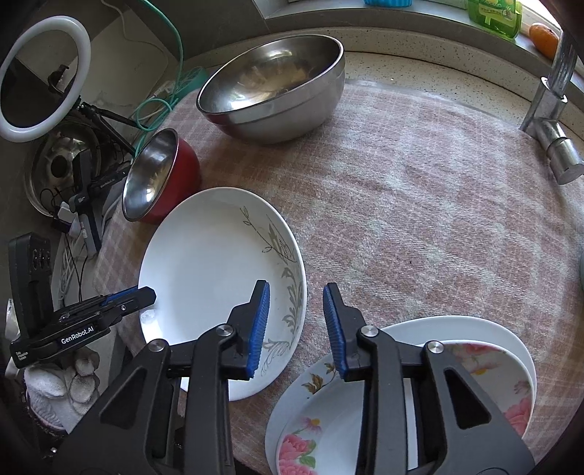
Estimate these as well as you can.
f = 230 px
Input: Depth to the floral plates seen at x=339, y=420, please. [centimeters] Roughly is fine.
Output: roughly 10 centimeters
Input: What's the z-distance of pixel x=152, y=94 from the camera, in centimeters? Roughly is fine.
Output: roughly 45 centimeters
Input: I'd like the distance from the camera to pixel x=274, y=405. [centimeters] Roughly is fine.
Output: roughly 14 centimeters
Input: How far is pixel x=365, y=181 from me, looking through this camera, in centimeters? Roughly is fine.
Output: roughly 17 centimeters
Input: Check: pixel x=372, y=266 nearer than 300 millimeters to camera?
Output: yes
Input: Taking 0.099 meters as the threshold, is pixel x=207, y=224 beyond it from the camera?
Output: yes
